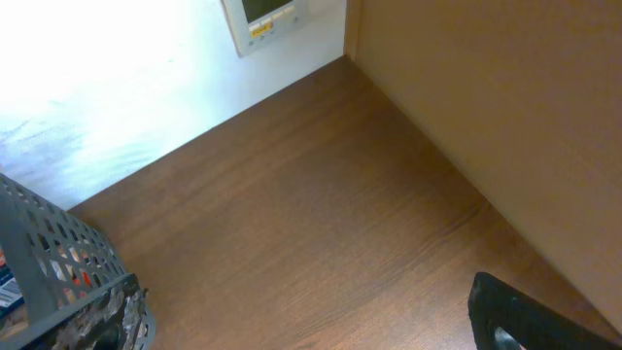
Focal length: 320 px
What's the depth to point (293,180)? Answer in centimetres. ~57.1 cm
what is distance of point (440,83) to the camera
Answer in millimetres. ~499 mm
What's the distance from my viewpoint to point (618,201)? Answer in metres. ~0.359 m
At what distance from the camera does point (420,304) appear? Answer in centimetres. ~48.1 cm
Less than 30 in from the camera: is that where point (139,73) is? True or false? true
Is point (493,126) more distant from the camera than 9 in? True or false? true
